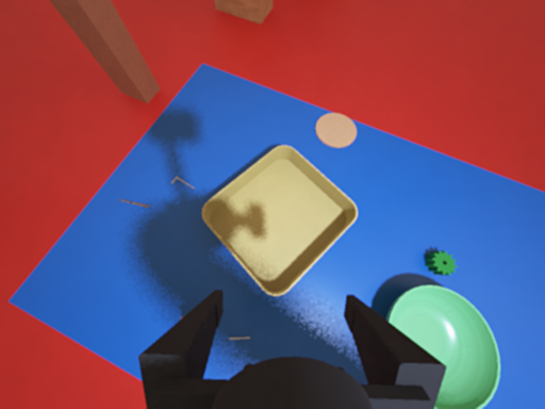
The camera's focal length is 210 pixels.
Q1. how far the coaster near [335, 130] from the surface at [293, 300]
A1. I get 0.378 m.

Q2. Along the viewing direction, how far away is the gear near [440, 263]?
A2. Roughly 0.369 m.

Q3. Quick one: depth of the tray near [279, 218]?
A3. 0.406 m from the camera.

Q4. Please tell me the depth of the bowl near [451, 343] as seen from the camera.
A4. 0.342 m.

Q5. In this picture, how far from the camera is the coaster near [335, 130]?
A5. Approximately 0.479 m.

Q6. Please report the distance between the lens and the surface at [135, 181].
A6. The depth is 0.426 m.

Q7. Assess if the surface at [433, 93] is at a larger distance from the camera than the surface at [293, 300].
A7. Yes

